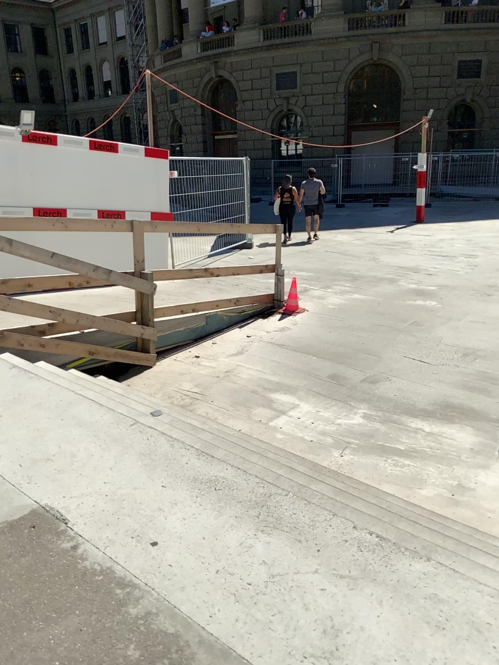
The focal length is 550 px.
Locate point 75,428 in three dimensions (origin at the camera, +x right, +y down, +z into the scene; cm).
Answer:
(-91, 51, 288)

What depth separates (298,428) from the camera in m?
4.73

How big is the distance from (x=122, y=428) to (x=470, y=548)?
1706 millimetres

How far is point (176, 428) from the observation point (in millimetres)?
2934

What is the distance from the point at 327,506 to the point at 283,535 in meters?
0.61

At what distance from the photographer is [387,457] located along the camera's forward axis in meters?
4.11

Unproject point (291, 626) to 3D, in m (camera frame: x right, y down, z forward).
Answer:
(0.12, 0.88, 1.65)

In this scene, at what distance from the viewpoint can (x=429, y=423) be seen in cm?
455

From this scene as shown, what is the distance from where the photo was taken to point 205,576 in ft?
6.07

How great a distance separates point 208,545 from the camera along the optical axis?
199cm

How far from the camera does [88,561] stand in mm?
1948

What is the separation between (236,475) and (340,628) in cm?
87

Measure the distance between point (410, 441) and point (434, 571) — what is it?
8.39 ft

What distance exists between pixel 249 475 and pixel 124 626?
88 centimetres

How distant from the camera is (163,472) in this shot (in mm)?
2434

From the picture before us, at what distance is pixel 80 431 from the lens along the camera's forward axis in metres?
2.84

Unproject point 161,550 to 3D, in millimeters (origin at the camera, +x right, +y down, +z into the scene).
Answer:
(-319, 787, 1976)
